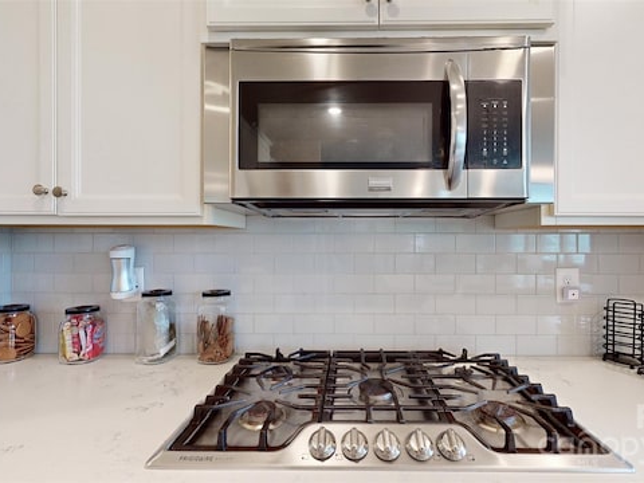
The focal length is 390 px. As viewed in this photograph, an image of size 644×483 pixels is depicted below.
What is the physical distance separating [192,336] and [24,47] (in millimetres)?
991

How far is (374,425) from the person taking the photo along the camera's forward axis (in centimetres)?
82

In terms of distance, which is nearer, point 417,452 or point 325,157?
point 417,452

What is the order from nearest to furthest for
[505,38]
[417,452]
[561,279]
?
1. [417,452]
2. [505,38]
3. [561,279]

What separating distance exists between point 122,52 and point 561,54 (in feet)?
3.91

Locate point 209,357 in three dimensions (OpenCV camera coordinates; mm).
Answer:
(-370, 387, 1319)

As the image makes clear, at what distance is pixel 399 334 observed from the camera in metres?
1.36

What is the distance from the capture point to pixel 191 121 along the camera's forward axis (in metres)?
1.08

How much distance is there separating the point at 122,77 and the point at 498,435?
129cm

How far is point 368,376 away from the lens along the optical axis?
3.67 feet

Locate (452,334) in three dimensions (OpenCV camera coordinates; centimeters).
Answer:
(47, 33, 135)

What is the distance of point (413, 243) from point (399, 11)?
0.72m

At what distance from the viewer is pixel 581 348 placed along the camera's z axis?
1.31 meters

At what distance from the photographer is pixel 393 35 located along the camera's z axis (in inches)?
40.7

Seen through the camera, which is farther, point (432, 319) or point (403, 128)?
point (432, 319)

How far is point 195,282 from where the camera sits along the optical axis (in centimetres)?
143

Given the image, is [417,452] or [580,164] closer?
[417,452]

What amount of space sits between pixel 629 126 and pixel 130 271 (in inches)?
63.3

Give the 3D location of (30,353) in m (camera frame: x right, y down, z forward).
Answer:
(-1.02, 0.39, 1.43)

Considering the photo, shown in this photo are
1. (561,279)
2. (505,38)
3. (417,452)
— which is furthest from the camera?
(561,279)

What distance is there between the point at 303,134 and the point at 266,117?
11 centimetres

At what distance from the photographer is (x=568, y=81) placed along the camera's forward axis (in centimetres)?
101

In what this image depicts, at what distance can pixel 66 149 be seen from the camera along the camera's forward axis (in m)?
1.11
